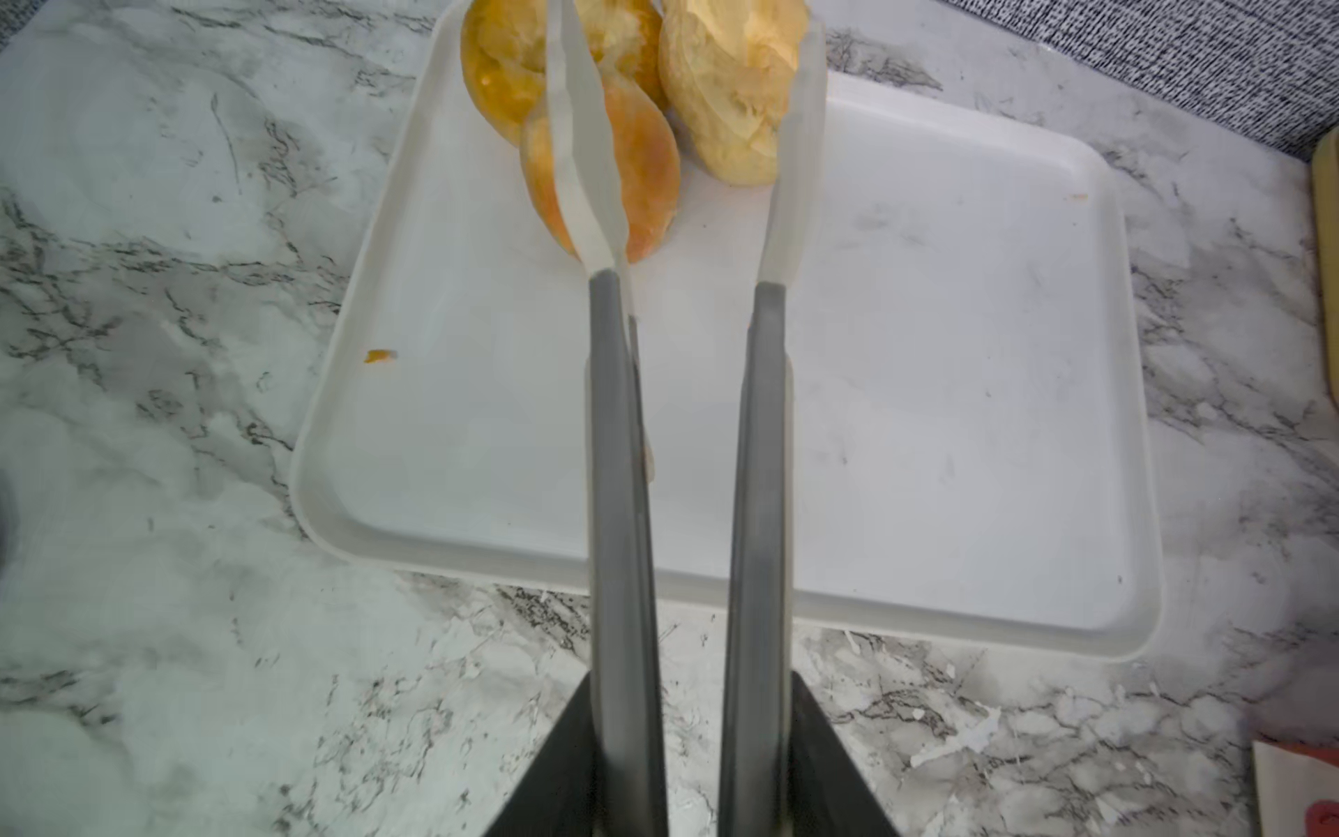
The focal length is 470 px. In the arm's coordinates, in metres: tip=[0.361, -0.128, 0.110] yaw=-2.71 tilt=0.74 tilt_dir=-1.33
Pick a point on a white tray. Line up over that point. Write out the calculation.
White tray: at (940, 376)
Where the gripper would land: (641, 623)
Offset right in the image ≈ 0.146 m
Offset up in the image ≈ 0.108 m
Image right, in the arm's axes = (cos(yaw), sin(yaw)) = (cos(-2.71), sin(-2.71)) = (-0.908, -0.418)
Image up, in the arm's axes = (-sin(yaw), cos(yaw)) = (0.418, -0.908)
Move = offset right × image right + offset up × image up = 0.146 × (-0.908, -0.418) + 0.108 × (0.418, -0.908) = (-0.087, -0.159) m
Goal = tip + move = (0.361, -0.128) + (-0.087, -0.159) = (0.274, -0.287) m
Length of the move = √((-0.087)² + (-0.159)²) = 0.181 m
Lined up before the move (within 0.02 m)? 0.181 ≥ 0.02, so no
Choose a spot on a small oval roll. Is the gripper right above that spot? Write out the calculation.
Small oval roll: at (646, 187)
Where the gripper would land: (641, 623)
Offset right in the image ≈ -0.006 m
Offset up in the image ≈ 0.158 m
Image right, in the arm's axes = (cos(yaw), sin(yaw)) = (cos(-2.71), sin(-2.71)) = (-0.908, -0.418)
Image up, in the arm's axes = (-sin(yaw), cos(yaw)) = (0.418, -0.908)
Move = offset right × image right + offset up × image up = -0.006 × (-0.908, -0.418) + 0.158 × (0.418, -0.908) = (0.071, -0.141) m
Goal = tip + move = (0.361, -0.128) + (0.071, -0.141) = (0.432, -0.269) m
Length of the move = √(0.071² + (-0.141)²) = 0.158 m
Lined up (within 0.02 m)? 0.158 ≥ 0.02, so no
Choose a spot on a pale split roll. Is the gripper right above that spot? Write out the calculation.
Pale split roll: at (725, 93)
Where the gripper would land: (641, 623)
Offset right in the image ≈ 0.026 m
Offset up in the image ≈ 0.202 m
Image right, in the arm's axes = (cos(yaw), sin(yaw)) = (cos(-2.71), sin(-2.71)) = (-0.908, -0.418)
Image up, in the arm's axes = (-sin(yaw), cos(yaw)) = (0.418, -0.908)
Move = offset right × image right + offset up × image up = 0.026 × (-0.908, -0.418) + 0.202 × (0.418, -0.908) = (0.061, -0.194) m
Goal = tip + move = (0.361, -0.128) + (0.061, -0.194) = (0.422, -0.322) m
Length of the move = √(0.061² + (-0.194)²) = 0.203 m
Lined up (within 0.02 m)? 0.203 ≥ 0.02, so no
